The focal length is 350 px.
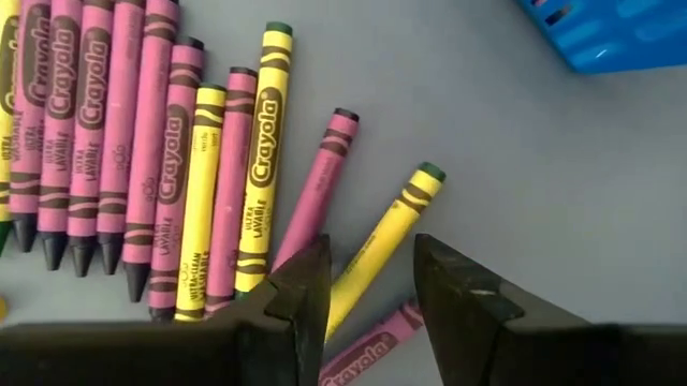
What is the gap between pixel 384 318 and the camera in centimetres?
10.8

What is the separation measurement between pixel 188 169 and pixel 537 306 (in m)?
0.093

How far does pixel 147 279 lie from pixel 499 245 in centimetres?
11.0

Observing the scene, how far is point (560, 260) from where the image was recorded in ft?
0.359

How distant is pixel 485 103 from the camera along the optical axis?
108mm

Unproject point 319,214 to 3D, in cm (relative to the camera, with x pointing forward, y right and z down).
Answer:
(10.4, -0.7, 0.7)

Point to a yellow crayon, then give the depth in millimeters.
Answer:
[378,241], 103 millimeters

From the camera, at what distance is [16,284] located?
0.346 ft

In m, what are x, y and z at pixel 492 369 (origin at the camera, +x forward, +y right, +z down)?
(0.065, 0.028, 0.034)

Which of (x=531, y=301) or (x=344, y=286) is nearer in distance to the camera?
(x=531, y=301)

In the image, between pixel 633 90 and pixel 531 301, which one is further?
pixel 633 90

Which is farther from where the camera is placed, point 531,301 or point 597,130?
point 597,130

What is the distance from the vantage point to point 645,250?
110mm

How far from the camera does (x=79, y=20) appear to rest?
99mm

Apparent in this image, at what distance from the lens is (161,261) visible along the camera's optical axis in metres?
0.100

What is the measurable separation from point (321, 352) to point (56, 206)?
86mm

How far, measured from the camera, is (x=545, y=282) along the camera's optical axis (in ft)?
0.359

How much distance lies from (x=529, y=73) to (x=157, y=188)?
0.119m
